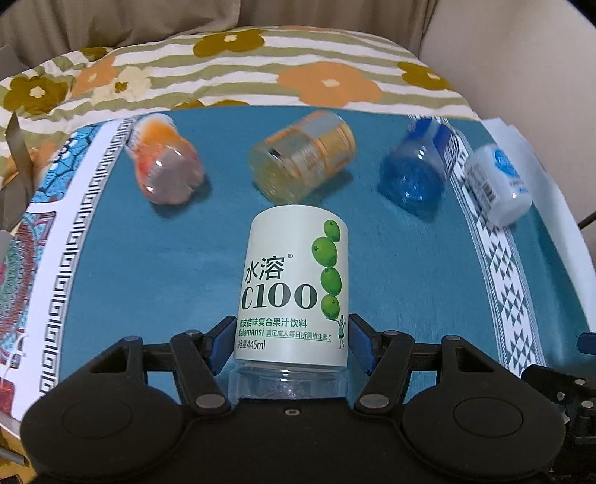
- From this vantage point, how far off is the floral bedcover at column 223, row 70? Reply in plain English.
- Looking through the camera, the floral bedcover at column 223, row 70 is about 26.9 inches away.
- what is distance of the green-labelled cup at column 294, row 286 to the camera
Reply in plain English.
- The camera is separated from the green-labelled cup at column 294, row 286 by 4.9 inches.
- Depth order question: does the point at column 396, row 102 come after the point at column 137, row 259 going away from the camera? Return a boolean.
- True
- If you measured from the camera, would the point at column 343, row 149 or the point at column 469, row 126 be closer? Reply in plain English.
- Between the point at column 469, row 126 and the point at column 343, row 149, the nearer to the camera turns out to be the point at column 343, row 149.
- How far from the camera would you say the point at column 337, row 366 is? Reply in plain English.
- Along the camera's viewing axis, the point at column 337, row 366 is 4.7 inches out.
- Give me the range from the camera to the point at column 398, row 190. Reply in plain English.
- Relative to the camera, the point at column 398, row 190 sits at a depth of 9.5 inches.
